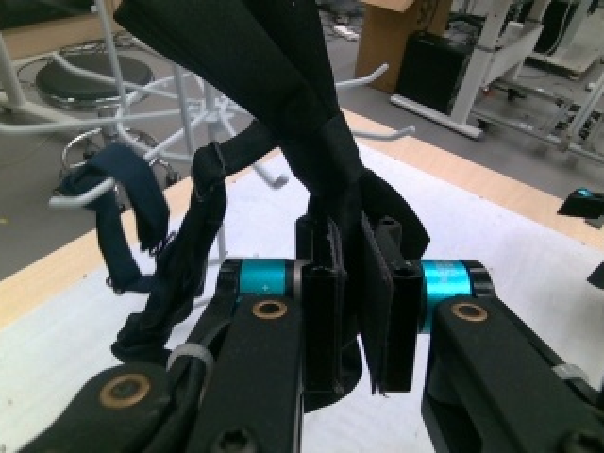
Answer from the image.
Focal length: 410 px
the surface at (x=51, y=238)–the surface at (x=559, y=112) distance:
2.27 metres
depth at the surface at (x=338, y=97):
2.15 metres
farther object (the surface at (x=51, y=238) | the surface at (x=329, y=431)):
The surface at (x=51, y=238)
the surface at (x=559, y=112) depth from viewpoint:
2.02 metres
deeper of the surface at (x=521, y=227) and the surface at (x=576, y=108):
The surface at (x=576, y=108)
the surface at (x=329, y=431) to the surface at (x=521, y=227) dist:
0.35 metres
distance from camera to the surface at (x=561, y=102):
2.14 metres
distance from the surface at (x=576, y=108) to the surface at (x=338, y=97):
1.23 metres
